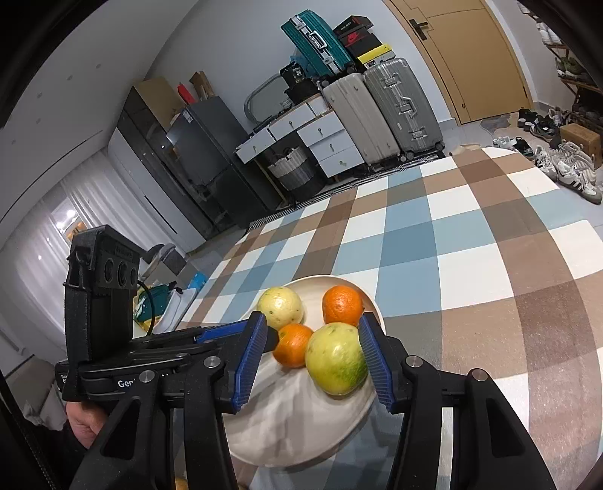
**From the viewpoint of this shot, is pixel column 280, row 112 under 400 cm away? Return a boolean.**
True

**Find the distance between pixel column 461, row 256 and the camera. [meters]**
0.213

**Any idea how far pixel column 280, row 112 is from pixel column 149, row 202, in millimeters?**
2819

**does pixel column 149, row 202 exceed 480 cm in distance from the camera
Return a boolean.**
False

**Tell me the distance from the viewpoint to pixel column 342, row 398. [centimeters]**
17.5

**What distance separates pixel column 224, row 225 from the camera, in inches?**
126.9

